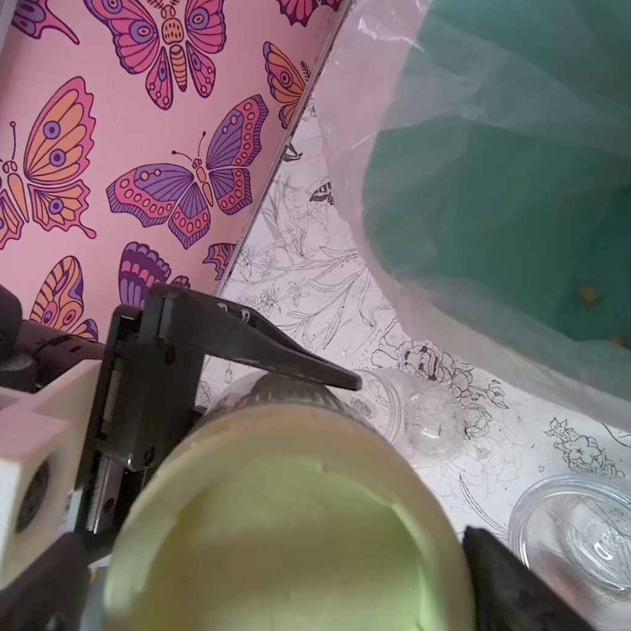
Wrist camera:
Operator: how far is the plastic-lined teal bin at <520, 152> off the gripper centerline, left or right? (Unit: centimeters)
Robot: Right 12.6cm.
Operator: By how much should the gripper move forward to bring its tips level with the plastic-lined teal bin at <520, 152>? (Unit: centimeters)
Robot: 16.3cm.
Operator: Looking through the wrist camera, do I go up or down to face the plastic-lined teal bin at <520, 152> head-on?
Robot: Up.
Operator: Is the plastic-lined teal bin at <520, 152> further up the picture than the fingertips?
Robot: Yes.
